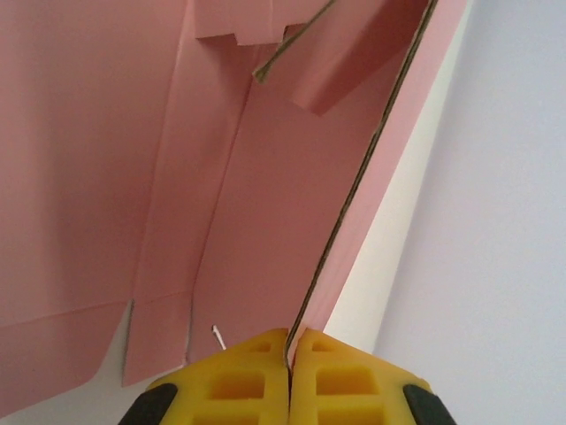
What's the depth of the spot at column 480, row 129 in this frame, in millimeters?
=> 467 millimeters.
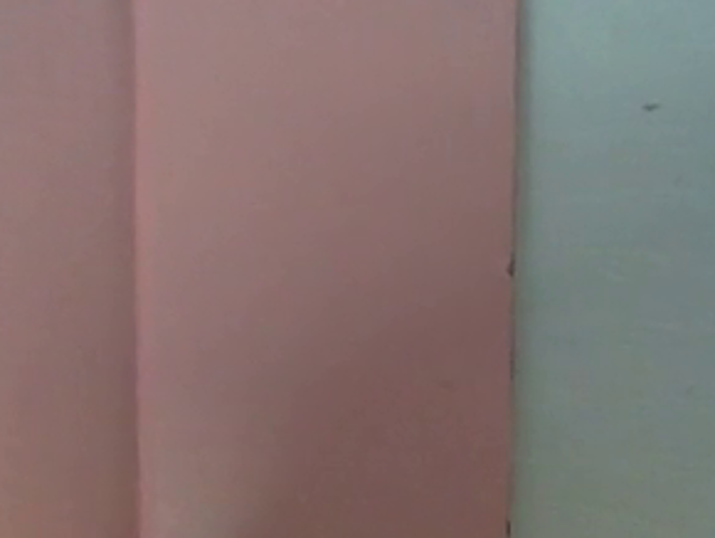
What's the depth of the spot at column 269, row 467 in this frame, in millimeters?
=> 90 millimeters.
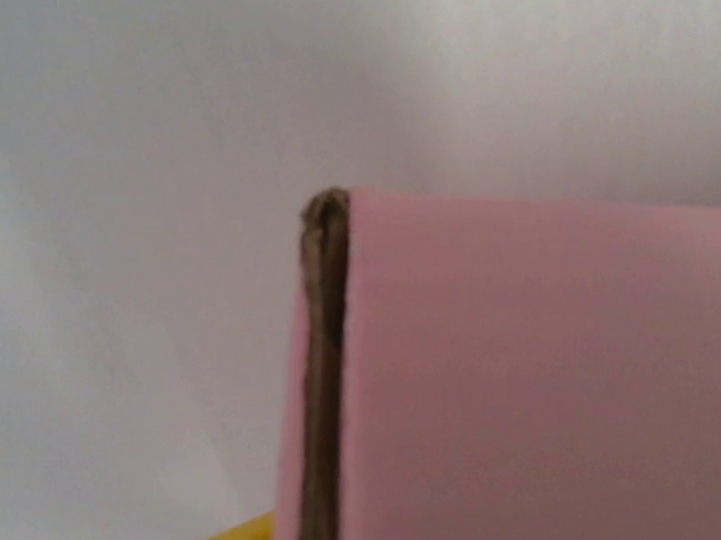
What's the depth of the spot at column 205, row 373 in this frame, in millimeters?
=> 127 millimeters.
